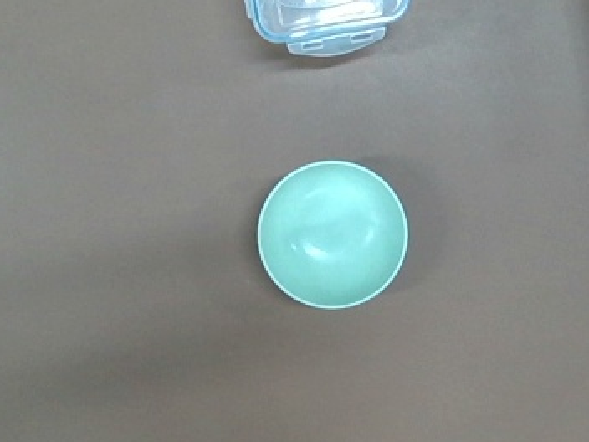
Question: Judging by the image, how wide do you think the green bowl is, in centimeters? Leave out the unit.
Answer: 13.6

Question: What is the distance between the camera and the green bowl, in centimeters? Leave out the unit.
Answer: 61.0

